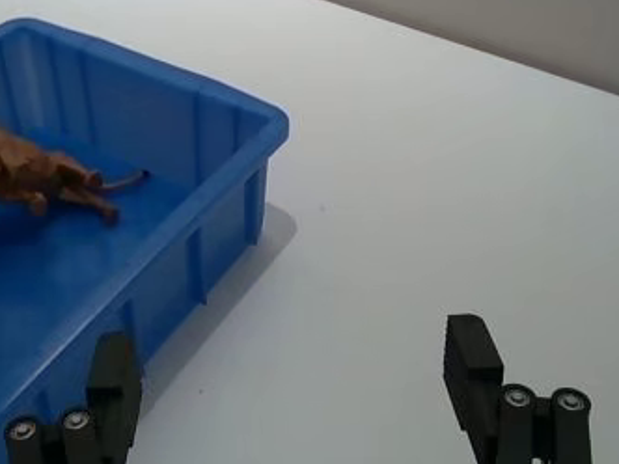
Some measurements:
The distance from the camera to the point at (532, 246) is 398 mm.
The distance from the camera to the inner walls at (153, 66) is 369 mm.
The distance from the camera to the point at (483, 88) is 505 mm.
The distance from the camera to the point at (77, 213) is 383 mm.
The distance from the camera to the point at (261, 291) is 360 mm.
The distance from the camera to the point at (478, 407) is 157 mm.
